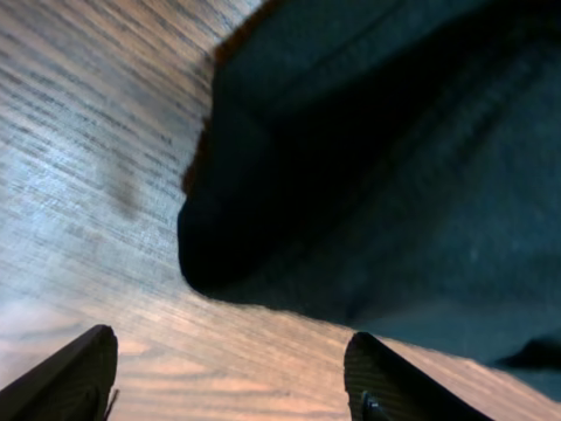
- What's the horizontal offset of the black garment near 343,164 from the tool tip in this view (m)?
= right by 0.029
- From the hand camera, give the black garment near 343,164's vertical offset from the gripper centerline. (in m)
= up by 0.040
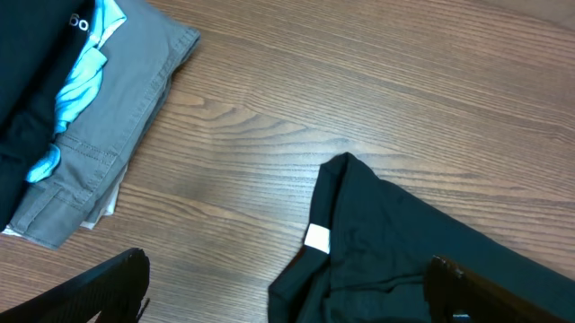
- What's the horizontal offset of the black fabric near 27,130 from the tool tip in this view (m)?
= left by 0.217
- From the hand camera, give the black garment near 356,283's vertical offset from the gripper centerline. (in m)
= down by 0.215
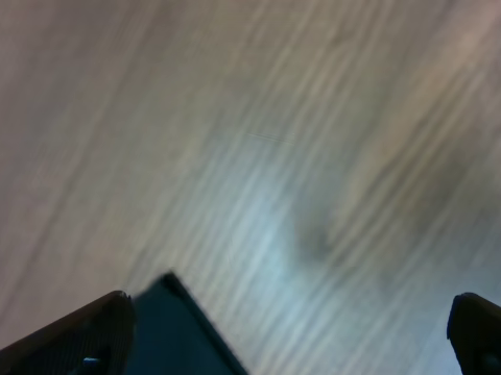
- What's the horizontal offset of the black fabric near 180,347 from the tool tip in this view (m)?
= left by 0.087
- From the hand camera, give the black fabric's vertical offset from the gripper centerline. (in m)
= down by 0.152
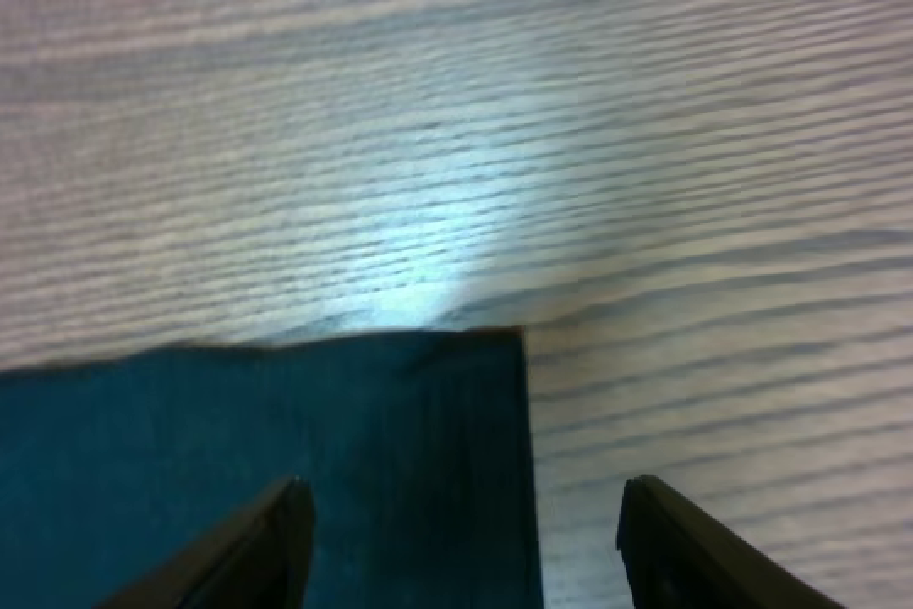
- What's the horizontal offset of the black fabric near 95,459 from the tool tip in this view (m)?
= left by 0.123
